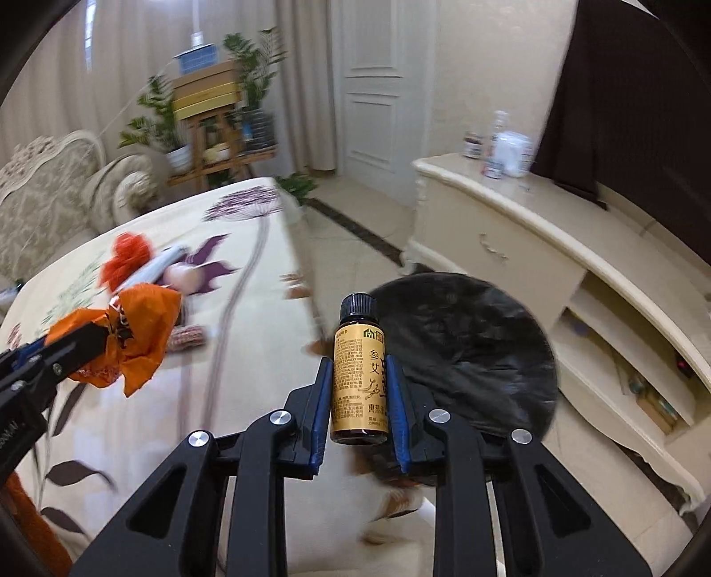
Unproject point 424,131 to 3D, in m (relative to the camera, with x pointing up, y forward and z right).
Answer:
(0.933, 1.292, 0.367)

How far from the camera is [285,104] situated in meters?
1.546

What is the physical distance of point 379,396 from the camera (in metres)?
0.102

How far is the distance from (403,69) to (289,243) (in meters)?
1.535

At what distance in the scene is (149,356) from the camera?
109 millimetres

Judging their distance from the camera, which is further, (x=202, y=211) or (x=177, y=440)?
(x=202, y=211)

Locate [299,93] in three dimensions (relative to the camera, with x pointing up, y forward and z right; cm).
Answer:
(149.1, 154.7, -42.8)

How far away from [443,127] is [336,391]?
1.522 m

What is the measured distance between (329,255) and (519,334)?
1.091m

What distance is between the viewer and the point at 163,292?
0.386 feet

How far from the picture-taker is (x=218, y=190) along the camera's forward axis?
0.402m

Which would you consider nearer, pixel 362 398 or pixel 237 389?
pixel 362 398

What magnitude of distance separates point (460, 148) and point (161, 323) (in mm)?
1492

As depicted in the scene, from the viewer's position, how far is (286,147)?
5.730ft

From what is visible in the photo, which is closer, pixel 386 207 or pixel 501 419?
pixel 501 419

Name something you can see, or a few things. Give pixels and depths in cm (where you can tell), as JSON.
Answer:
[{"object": "black-lined trash bin", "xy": [480, 350], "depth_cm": 36.2}, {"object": "sofa", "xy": [49, 200]}, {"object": "cream sideboard", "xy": [555, 248], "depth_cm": 56.8}, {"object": "yellow label", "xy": [358, 382], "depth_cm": 10.3}, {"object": "plant stand", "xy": [197, 146], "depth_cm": 94.9}]

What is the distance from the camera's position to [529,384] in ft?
0.884

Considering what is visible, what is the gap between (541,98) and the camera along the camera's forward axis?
71.1cm
